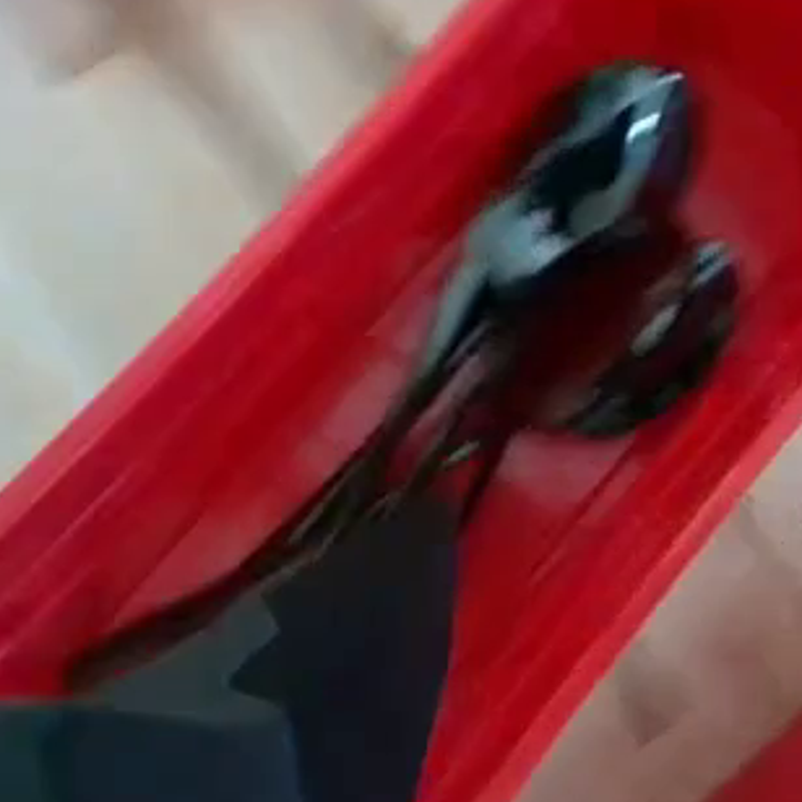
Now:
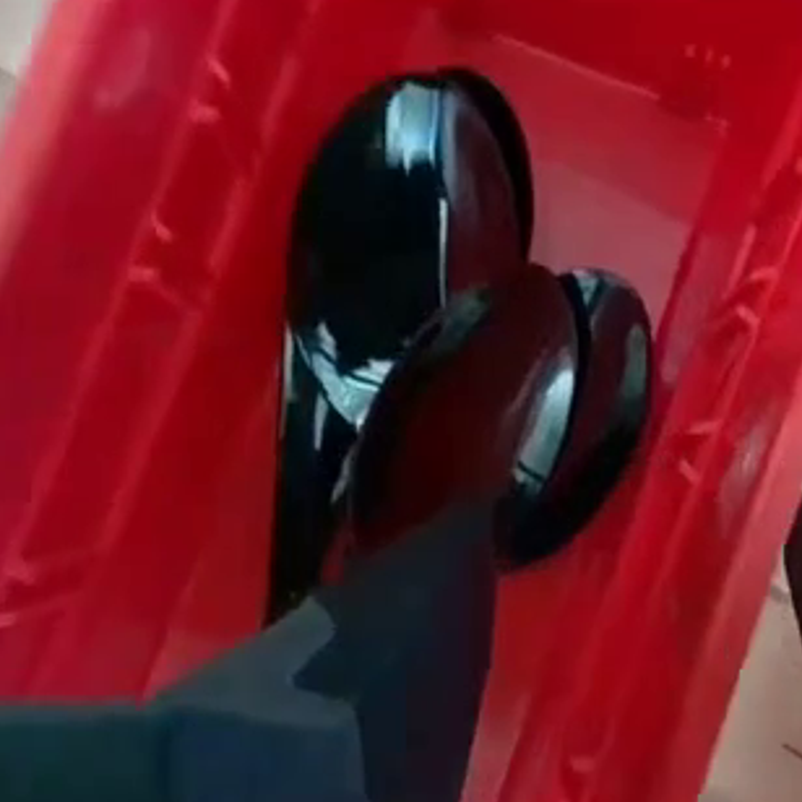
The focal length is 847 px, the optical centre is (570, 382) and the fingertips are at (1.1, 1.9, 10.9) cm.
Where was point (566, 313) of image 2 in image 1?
[685, 266]
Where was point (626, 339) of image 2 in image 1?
[718, 301]
